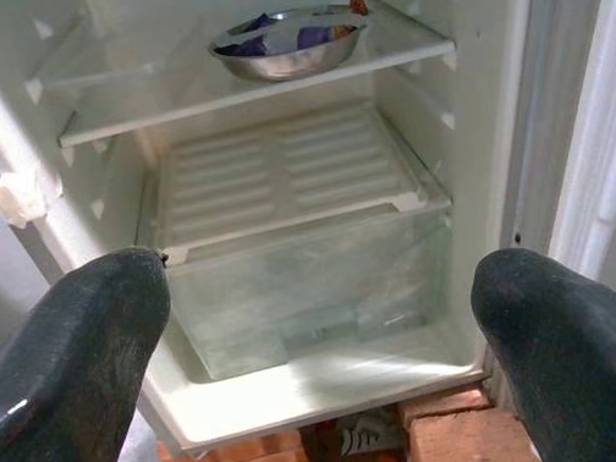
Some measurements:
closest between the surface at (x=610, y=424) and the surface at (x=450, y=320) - the surface at (x=610, y=424)
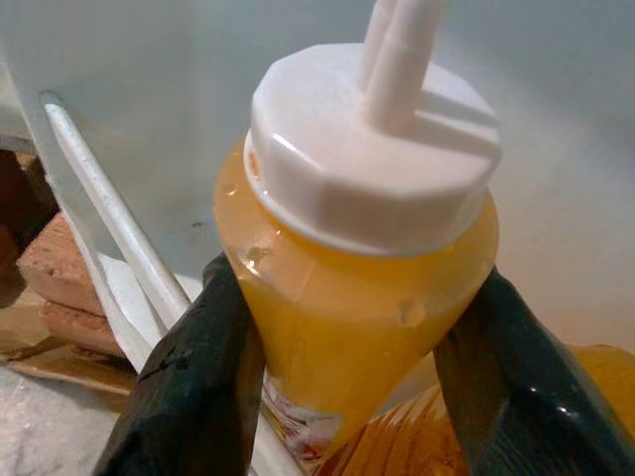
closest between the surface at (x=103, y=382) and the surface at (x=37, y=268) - the surface at (x=37, y=268)
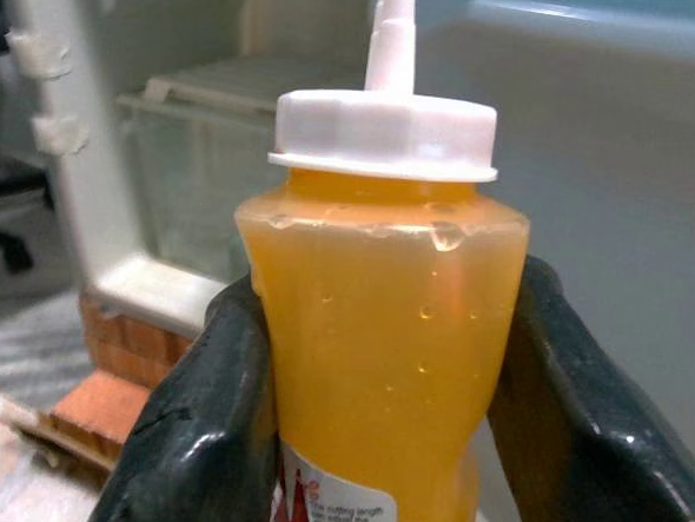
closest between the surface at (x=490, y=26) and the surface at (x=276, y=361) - the surface at (x=276, y=361)
